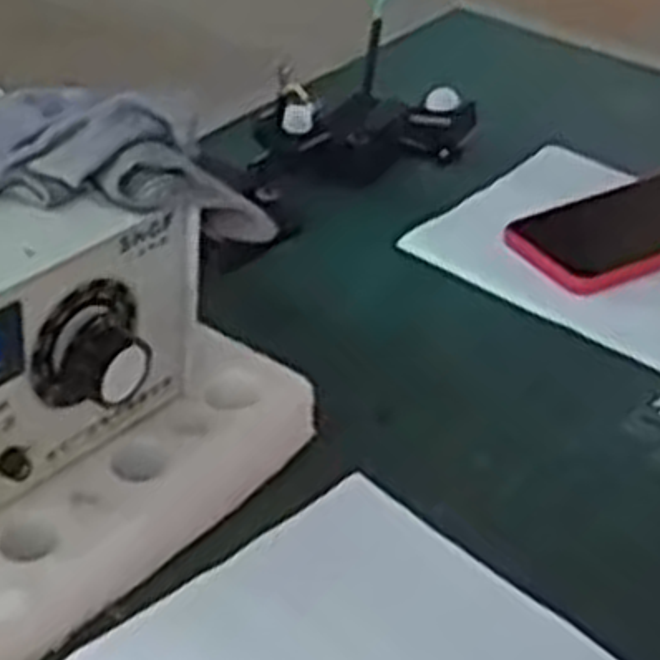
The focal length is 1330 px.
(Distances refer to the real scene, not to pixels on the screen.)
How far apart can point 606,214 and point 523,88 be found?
0.890 ft

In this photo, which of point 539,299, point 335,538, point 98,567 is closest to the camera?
point 98,567

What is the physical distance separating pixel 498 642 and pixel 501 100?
25.59 inches

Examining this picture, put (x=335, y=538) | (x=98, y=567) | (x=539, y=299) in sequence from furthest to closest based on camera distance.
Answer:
(x=539, y=299) → (x=335, y=538) → (x=98, y=567)

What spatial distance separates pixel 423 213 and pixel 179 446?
32.4 centimetres

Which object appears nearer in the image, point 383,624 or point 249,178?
point 383,624

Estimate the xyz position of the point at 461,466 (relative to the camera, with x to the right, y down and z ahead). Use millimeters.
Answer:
(69, 72, 727)

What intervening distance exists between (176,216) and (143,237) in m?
0.019

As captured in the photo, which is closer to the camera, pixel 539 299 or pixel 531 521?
pixel 531 521

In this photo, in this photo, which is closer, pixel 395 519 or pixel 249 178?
pixel 395 519

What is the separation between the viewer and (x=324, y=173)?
3.019 feet

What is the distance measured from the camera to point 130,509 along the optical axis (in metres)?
0.626

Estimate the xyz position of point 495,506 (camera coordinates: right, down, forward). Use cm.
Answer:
(8.4, 9.0, 70.7)

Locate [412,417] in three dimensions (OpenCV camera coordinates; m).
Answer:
(0.045, 0.047, 0.749)

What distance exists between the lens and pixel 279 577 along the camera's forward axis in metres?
0.648

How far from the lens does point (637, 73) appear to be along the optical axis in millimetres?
1095

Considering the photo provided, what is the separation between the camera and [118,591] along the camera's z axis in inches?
23.83

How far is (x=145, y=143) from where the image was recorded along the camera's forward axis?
0.599 meters

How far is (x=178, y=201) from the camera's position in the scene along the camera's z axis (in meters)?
0.613

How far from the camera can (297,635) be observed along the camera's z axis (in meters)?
0.619

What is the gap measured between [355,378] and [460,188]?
21.3cm

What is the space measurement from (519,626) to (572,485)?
9.5 centimetres

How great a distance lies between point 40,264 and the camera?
0.572 m
